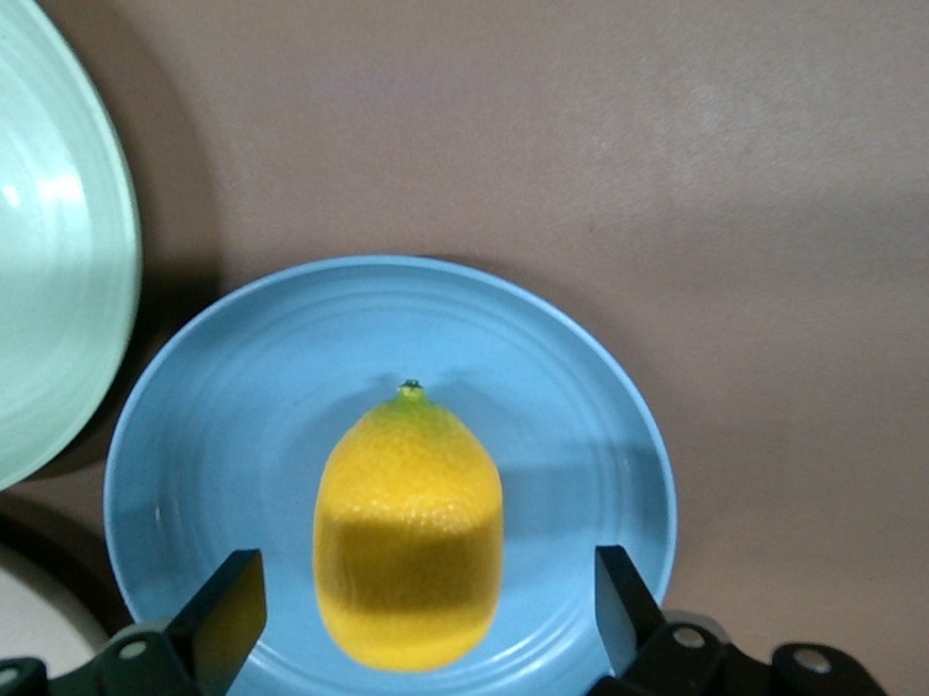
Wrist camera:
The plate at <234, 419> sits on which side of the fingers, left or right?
left
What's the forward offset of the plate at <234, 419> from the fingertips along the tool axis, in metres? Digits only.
0.038
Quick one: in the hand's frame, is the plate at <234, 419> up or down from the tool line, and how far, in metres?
up 0.031
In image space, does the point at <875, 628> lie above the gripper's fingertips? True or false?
false
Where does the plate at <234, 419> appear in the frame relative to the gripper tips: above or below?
above
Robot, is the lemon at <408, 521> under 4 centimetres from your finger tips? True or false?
true
